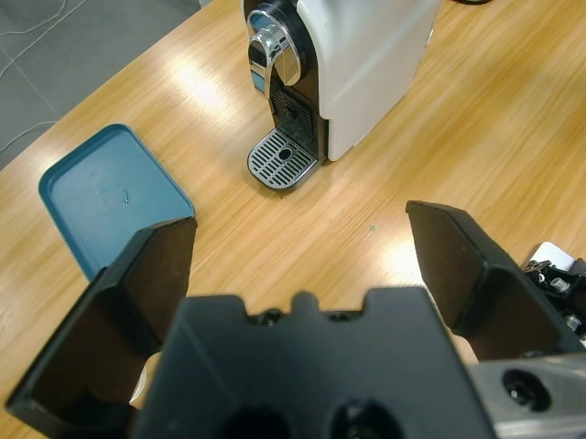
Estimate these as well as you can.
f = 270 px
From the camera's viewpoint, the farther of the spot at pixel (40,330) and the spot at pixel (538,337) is the spot at pixel (40,330).
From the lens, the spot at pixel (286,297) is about 34.8 cm away.
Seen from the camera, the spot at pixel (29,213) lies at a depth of 41.1 cm.
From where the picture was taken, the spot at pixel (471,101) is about 40.9 cm away.
